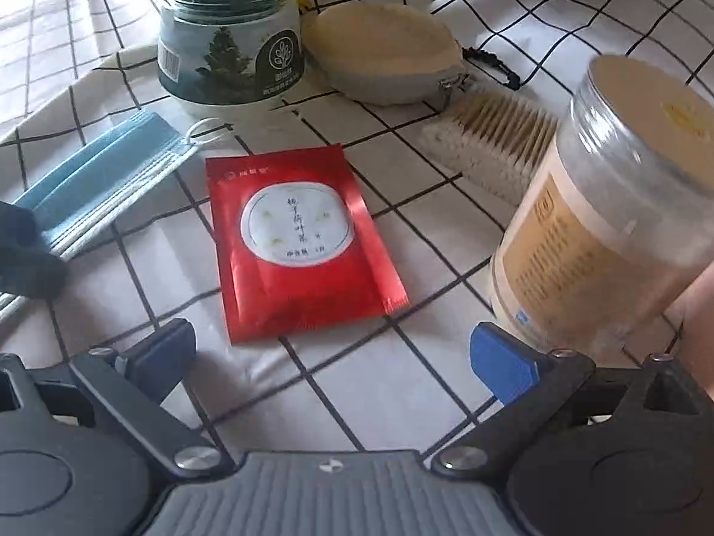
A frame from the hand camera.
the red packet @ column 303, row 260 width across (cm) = 6
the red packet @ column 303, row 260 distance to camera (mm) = 173
